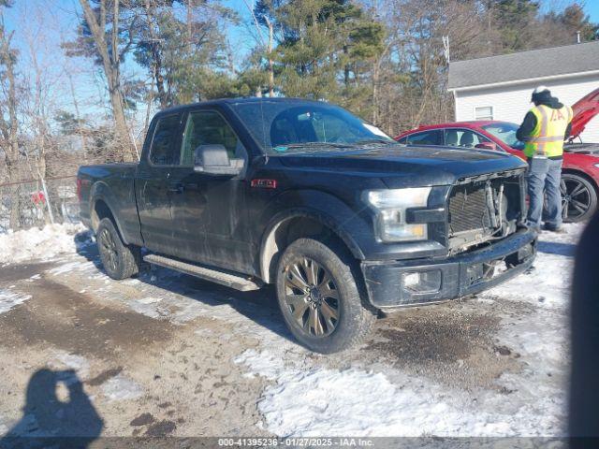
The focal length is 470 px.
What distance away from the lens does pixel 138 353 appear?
4.06 metres

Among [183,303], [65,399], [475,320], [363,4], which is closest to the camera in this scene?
[65,399]

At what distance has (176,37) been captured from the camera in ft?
76.1

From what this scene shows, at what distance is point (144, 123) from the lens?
64.8ft

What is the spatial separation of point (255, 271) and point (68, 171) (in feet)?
37.4

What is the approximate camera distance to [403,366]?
134 inches

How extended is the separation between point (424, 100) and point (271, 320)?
25.7 meters

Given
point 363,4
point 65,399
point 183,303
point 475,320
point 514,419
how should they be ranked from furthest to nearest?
point 363,4
point 183,303
point 475,320
point 65,399
point 514,419

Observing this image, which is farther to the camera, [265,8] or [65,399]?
[265,8]

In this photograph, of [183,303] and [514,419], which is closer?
[514,419]

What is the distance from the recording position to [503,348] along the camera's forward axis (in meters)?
3.54

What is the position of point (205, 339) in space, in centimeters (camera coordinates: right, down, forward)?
(-85, 103, 423)

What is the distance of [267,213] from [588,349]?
2578 millimetres

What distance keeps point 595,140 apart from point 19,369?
22.7m

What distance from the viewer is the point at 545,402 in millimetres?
2830

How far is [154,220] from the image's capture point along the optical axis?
516cm

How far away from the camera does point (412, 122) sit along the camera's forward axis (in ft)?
90.5

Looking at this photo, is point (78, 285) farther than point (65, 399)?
Yes

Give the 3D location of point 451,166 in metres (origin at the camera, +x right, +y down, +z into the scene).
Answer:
(1.05, -0.40, 3.24)

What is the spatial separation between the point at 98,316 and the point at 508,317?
163 inches

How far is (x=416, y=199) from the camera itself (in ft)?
10.2

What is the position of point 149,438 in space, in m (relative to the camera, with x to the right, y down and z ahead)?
(-0.92, 1.31, 2.87)

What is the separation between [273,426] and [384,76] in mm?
26450
